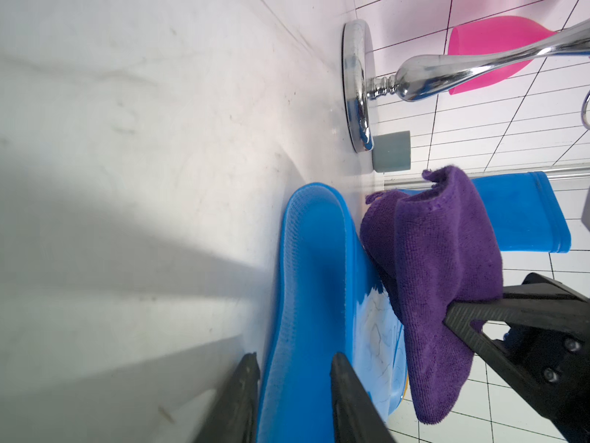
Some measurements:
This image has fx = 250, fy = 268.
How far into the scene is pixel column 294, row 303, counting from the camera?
The depth is 11.9 cm.

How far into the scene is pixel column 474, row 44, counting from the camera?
The depth is 37.8 cm.

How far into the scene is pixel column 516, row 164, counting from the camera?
The depth is 70.5 cm.

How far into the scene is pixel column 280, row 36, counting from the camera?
The depth is 13.4 cm.

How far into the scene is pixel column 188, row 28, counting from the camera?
The depth is 7.3 cm.

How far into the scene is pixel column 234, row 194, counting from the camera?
The depth is 9.4 cm.

